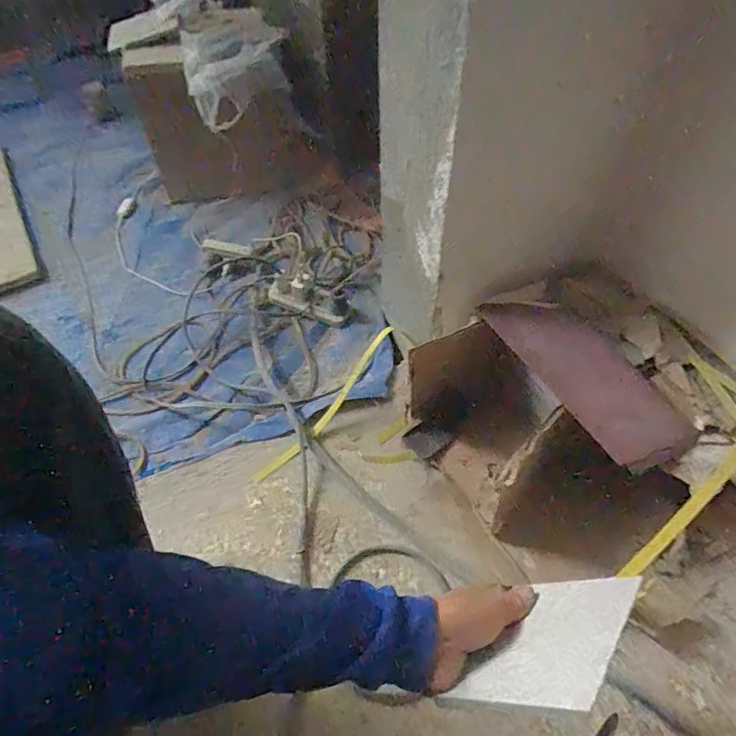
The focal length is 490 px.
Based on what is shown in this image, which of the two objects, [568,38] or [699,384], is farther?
[699,384]

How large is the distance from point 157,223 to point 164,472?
0.696 metres

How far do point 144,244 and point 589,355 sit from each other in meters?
0.996

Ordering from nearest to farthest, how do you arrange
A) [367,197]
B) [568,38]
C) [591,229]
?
[568,38] < [591,229] < [367,197]

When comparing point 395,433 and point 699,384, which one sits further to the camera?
point 395,433

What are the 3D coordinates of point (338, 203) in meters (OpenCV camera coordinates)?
(-0.069, -0.379, 1.138)

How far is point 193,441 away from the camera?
762mm

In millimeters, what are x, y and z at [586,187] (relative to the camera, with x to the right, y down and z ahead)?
(270, -223, 609)

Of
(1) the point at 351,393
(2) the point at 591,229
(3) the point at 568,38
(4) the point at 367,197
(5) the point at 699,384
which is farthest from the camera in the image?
(4) the point at 367,197

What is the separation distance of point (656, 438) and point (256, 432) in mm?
524

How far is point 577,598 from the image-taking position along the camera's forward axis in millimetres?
397

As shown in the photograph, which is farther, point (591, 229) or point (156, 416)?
point (156, 416)

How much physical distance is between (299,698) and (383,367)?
1.480 ft

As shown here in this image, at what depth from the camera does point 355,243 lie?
1006 millimetres

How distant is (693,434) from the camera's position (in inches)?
21.80

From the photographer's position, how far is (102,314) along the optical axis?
3.259 feet

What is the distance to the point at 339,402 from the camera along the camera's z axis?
73.0 centimetres

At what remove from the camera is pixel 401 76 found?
0.542 m

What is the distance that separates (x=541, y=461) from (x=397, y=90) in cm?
47.4

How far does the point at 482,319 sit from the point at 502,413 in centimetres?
13.1

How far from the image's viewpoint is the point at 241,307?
3.059ft

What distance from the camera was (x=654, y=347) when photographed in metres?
0.605

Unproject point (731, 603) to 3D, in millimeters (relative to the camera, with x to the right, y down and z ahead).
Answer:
(433, 280, 588)
